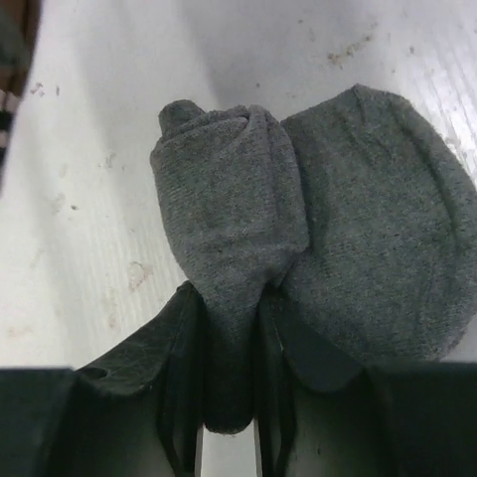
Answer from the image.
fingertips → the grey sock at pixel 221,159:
4.9 cm
